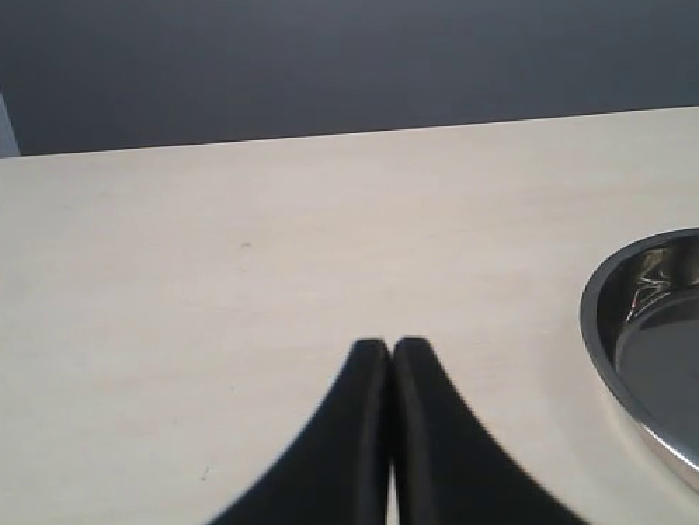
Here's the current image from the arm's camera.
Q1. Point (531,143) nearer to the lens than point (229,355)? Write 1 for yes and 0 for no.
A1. 0

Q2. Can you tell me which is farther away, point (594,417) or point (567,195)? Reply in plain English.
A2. Point (567,195) sits farther back.

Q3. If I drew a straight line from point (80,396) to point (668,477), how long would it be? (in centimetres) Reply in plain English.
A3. approx 30.4 cm

